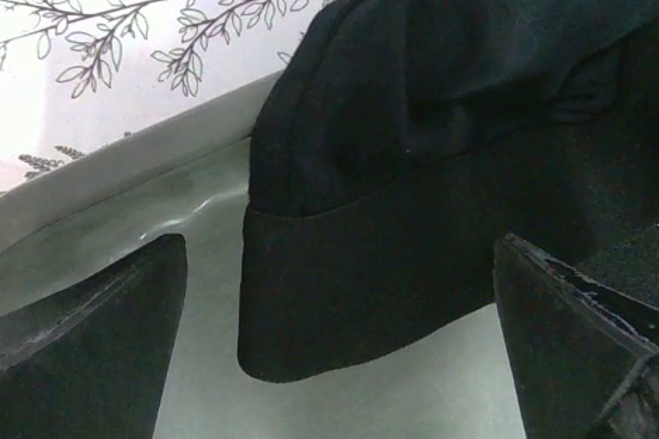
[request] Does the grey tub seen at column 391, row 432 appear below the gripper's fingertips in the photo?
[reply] Yes
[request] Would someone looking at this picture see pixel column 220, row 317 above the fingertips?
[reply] No
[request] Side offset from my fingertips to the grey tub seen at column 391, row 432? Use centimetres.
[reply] Right: 1.6 centimetres
